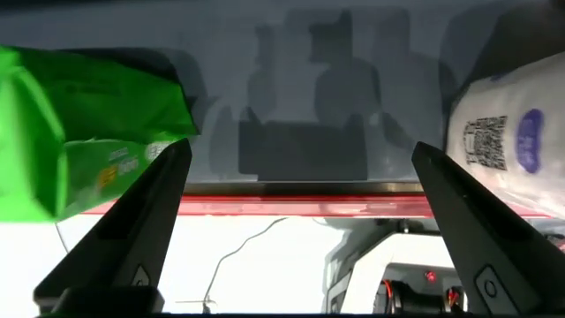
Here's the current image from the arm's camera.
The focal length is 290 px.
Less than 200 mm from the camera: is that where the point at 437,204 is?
yes
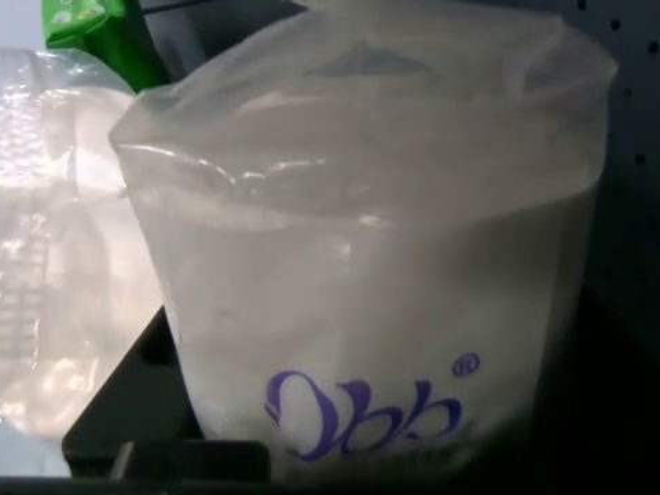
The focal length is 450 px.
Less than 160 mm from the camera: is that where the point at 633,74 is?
no
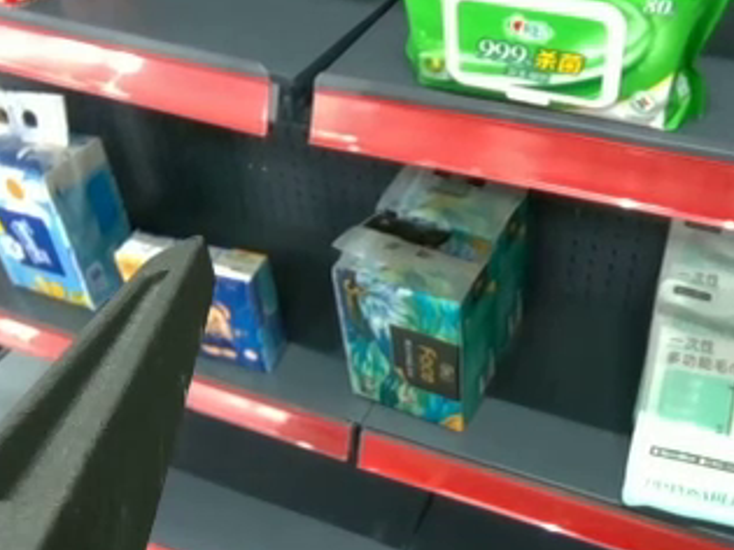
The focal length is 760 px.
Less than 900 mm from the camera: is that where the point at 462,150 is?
yes
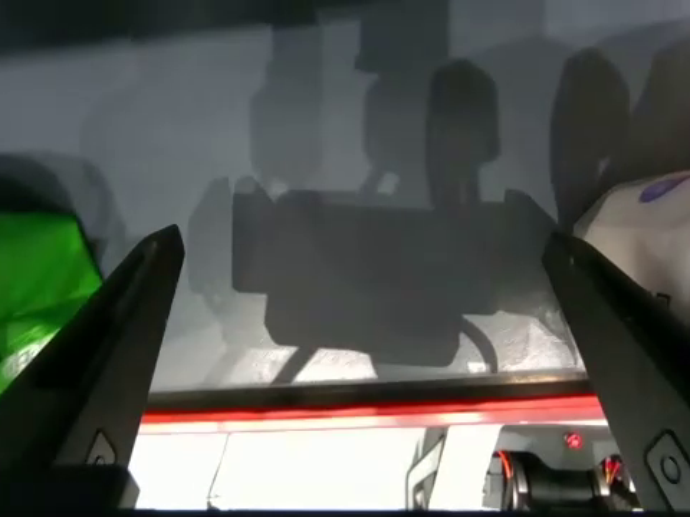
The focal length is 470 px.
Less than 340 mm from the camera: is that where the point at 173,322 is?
yes
